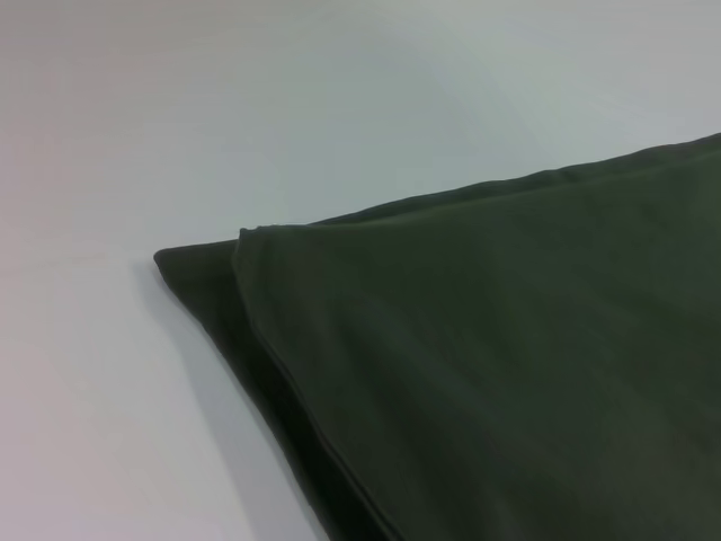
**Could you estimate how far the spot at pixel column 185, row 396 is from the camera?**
Approximately 9.7 inches

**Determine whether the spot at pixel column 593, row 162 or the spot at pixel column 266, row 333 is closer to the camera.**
The spot at pixel column 266, row 333

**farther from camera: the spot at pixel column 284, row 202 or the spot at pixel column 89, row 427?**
The spot at pixel column 284, row 202

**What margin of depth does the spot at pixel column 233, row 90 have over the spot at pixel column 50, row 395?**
Approximately 7.6 inches

